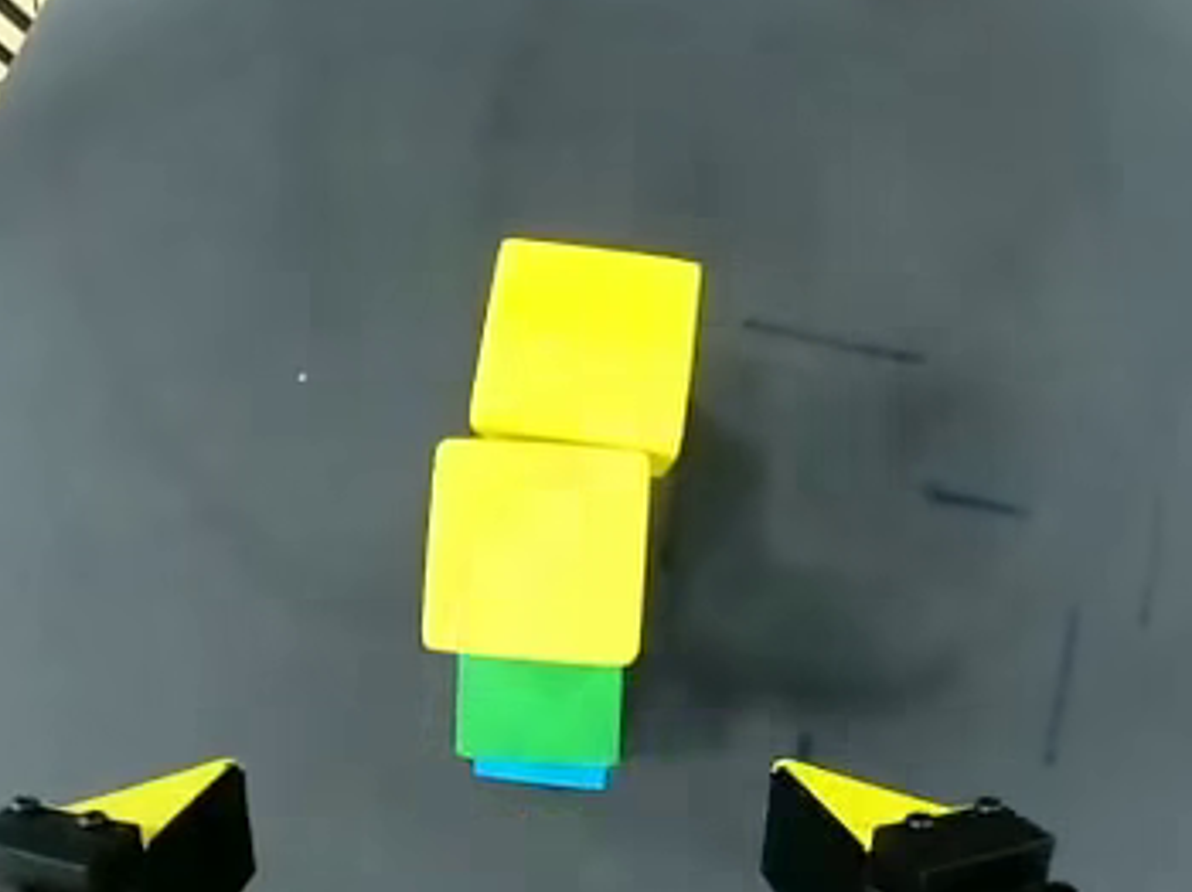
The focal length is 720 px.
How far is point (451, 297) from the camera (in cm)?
19.6
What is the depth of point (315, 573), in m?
0.20
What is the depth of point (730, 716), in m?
0.18
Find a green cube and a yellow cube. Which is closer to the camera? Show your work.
Green cube: at (522, 713), depth ≈ 12.7 cm
Yellow cube: at (590, 338), depth ≈ 10.1 cm
Comparison: 10.1 < 12.7
Closer: yellow cube
